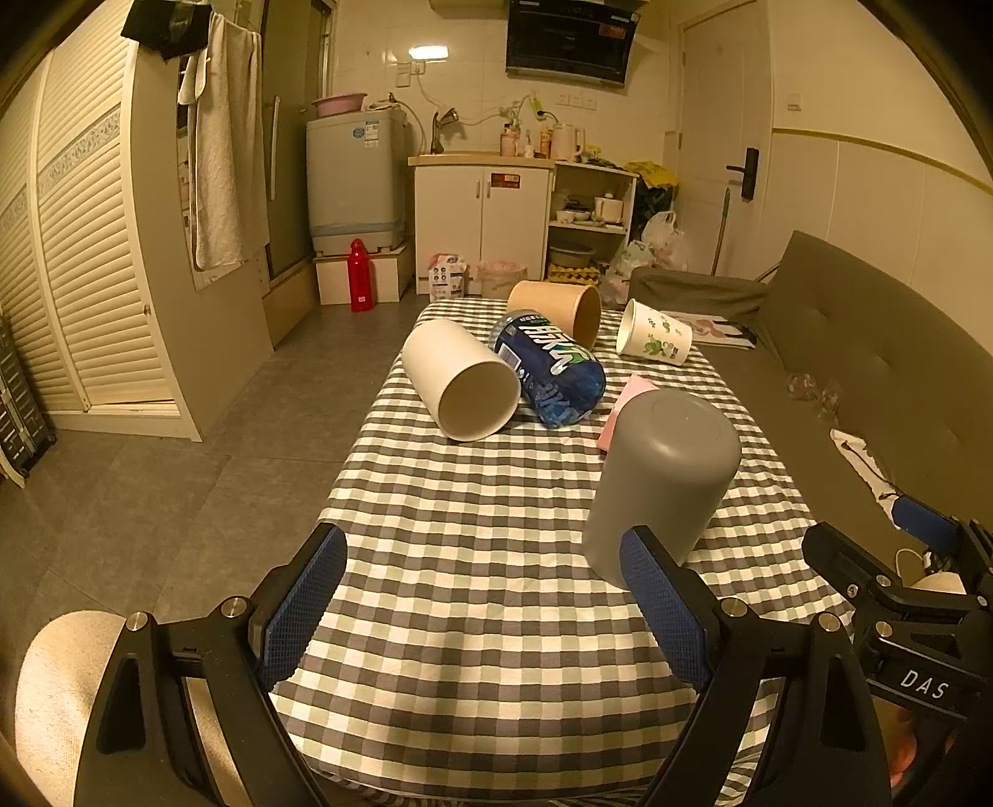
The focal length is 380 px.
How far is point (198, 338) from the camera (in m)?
0.96
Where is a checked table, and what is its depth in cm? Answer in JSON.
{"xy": [485, 559], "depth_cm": 21.9}
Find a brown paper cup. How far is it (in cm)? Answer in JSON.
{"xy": [558, 310], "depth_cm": 38.2}
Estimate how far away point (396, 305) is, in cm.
194.8
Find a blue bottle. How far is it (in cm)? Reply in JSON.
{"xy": [552, 367], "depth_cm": 28.8}
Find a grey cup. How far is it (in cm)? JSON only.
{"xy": [661, 485], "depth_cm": 15.5}
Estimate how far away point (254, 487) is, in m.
0.89
